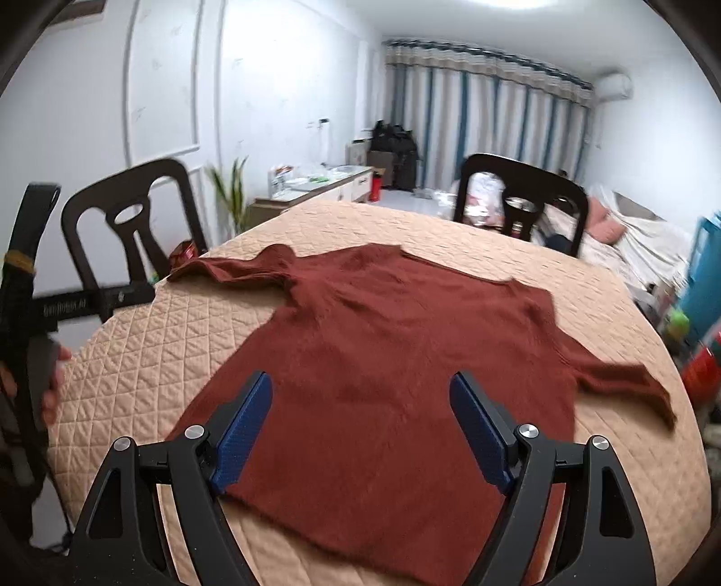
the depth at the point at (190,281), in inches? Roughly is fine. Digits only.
14
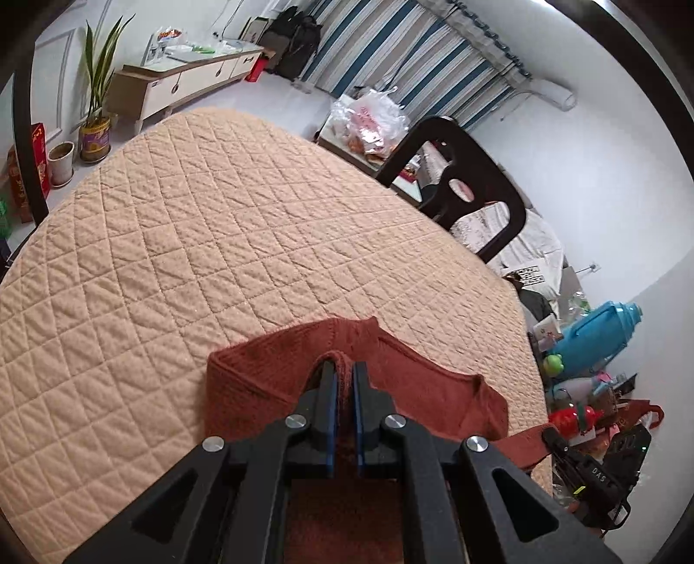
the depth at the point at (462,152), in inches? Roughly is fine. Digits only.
19
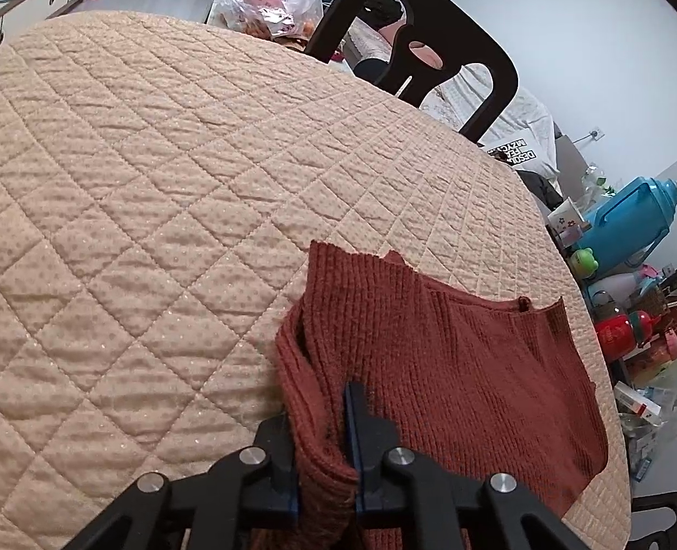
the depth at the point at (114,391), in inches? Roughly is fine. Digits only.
3
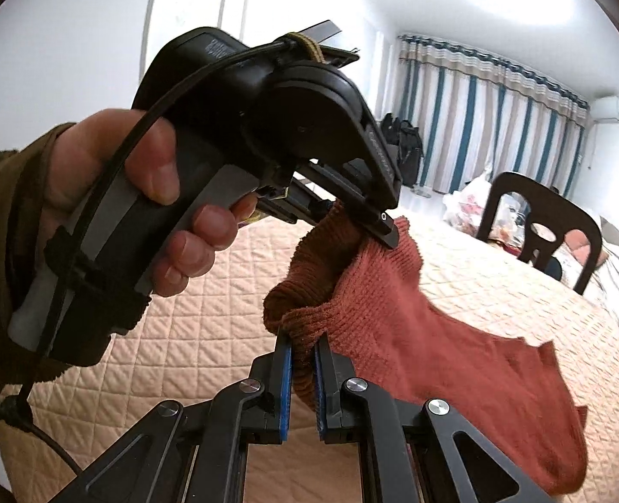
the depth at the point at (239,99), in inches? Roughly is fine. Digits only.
3
